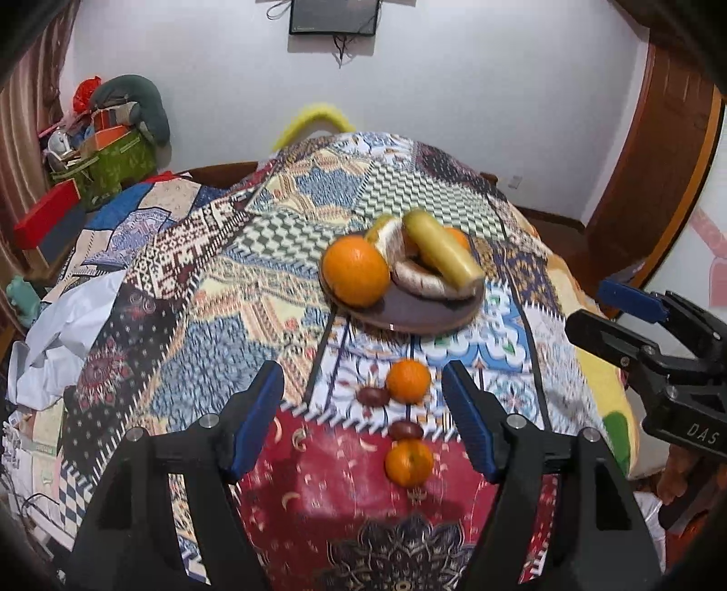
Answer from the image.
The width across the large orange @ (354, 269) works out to 2.6 inches.
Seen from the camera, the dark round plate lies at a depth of 11.4 inches.
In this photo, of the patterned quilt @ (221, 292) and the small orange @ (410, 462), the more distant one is the patterned quilt.
